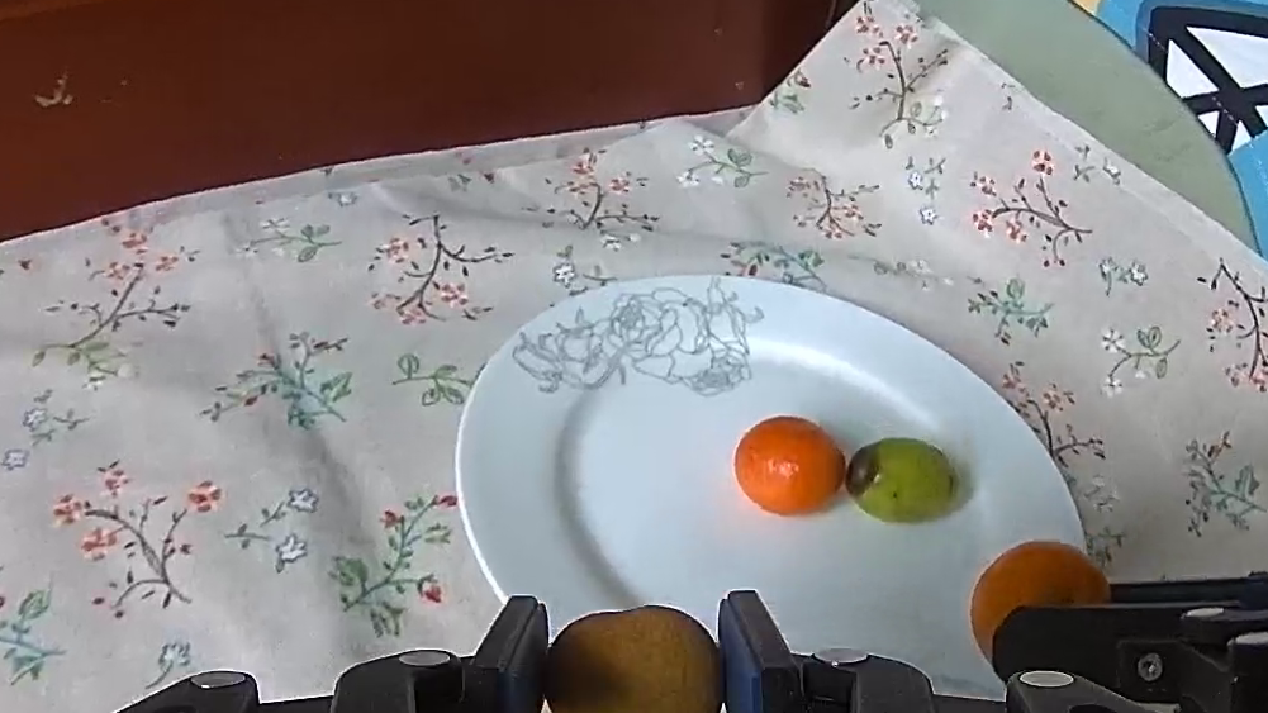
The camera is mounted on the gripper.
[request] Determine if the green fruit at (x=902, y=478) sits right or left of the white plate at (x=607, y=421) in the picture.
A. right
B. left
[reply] A. right
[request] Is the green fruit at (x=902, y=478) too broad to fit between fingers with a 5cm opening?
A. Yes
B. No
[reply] B. No
